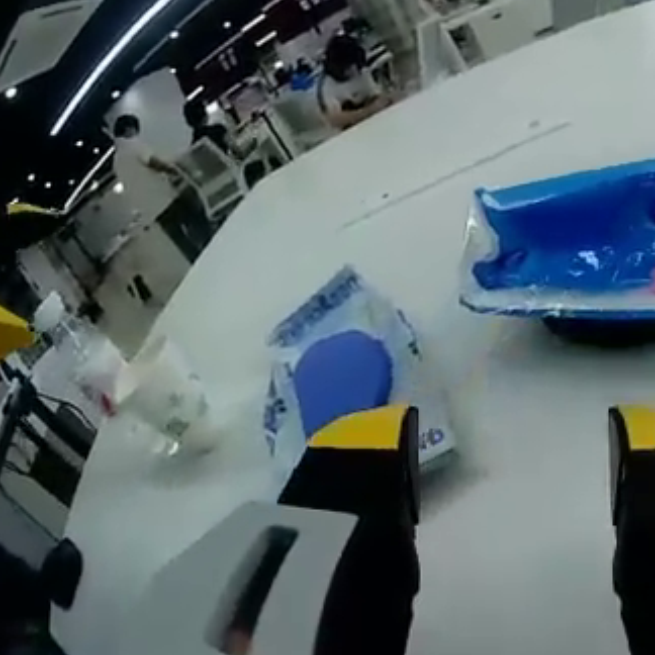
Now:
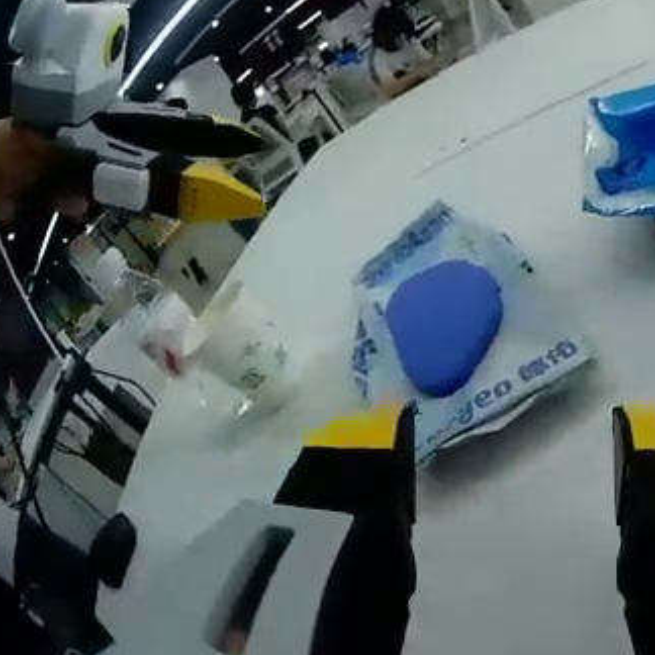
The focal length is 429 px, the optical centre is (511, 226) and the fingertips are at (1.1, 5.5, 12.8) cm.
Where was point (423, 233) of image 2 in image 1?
[332, 298]
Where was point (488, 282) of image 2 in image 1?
[382, 356]
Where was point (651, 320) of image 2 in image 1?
[520, 413]
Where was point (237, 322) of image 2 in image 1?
[163, 373]
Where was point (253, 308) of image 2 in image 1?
[177, 361]
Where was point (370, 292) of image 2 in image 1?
[283, 351]
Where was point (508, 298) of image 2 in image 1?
[397, 375]
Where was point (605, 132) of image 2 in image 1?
[487, 225]
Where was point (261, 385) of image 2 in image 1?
[185, 431]
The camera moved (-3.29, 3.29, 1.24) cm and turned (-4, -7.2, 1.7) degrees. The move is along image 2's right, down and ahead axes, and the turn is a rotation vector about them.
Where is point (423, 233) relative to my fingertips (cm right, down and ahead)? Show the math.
Match in image 1: (332, 298)
Lens distortion: too large to triangulate
Depth by eye ≈ 33.2 cm
Right of the camera = (x - centre x) * depth / focal length = (423 - 511) * 33.2 / 429 = -6.8 cm
Down from the camera = (y - centre y) * depth / focal length = (233 - 226) * 33.2 / 429 = 0.5 cm
From the fingertips = (right, down, depth) - fingertips = (-6.8, 0.5, 33.2) - (1.1, 5.5, 12.8) = (-7.9, -5.0, 20.4) cm
Would closing now pinch that exact spot? no
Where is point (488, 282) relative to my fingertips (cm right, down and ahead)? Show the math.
Match in image 1: (382, 356)
Lens distortion: too large to triangulate
Depth by eye ≈ 25.3 cm
Right of the camera = (x - centre x) * depth / focal length = (488 - 511) * 25.3 / 429 = -1.4 cm
Down from the camera = (y - centre y) * depth / focal length = (282 - 226) * 25.3 / 429 = 3.3 cm
From the fingertips = (right, down, depth) - fingertips = (-1.4, 3.3, 25.3) - (1.1, 5.5, 12.8) = (-2.5, -2.2, 12.5) cm
Would closing now pinch that exact spot? no
